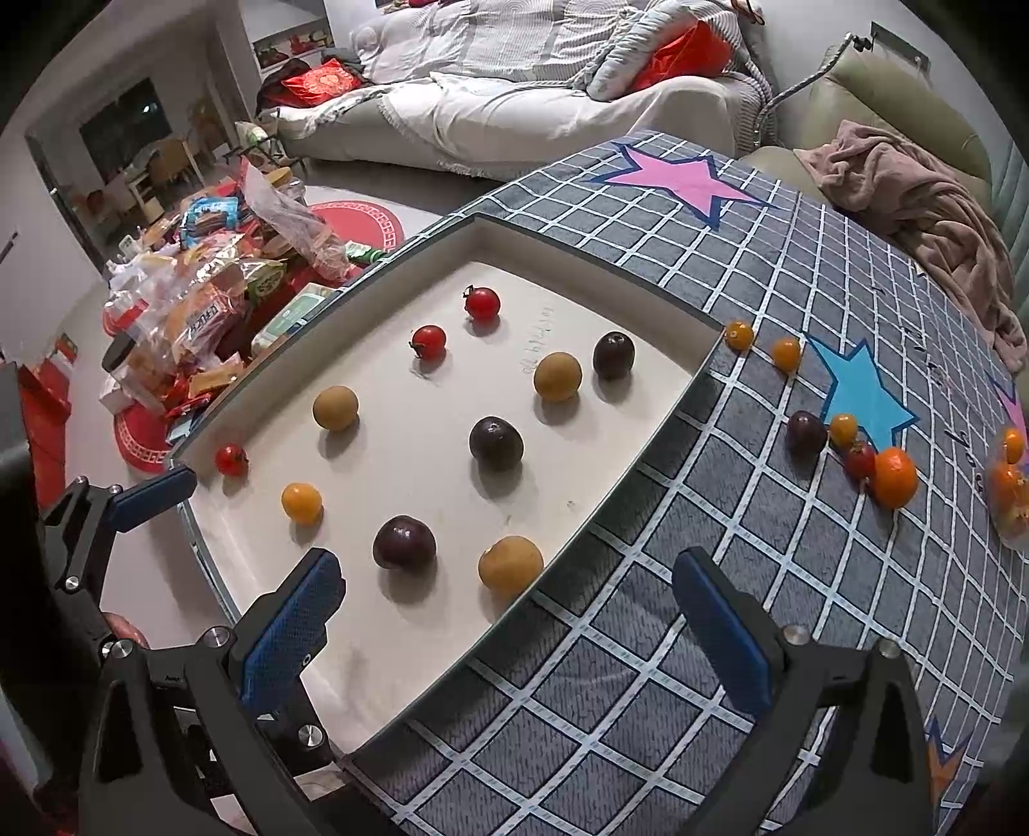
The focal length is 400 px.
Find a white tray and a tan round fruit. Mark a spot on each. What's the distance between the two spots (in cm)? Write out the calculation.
White tray: pixel (398, 631), depth ≈ 16.6 cm
Tan round fruit: pixel (512, 564), depth ≈ 15.7 cm
Gap across the image ≈ 6.6 cm
Depth gap = 16.6 - 15.7 = 0.9 cm
Straight-line distance = sqrt(gap across the image^2 + depth gap^2) = sqrt(6.6^2 + 0.9^2) = 6.7 cm
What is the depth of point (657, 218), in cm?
31.8
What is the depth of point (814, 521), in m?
0.171
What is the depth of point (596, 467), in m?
0.199
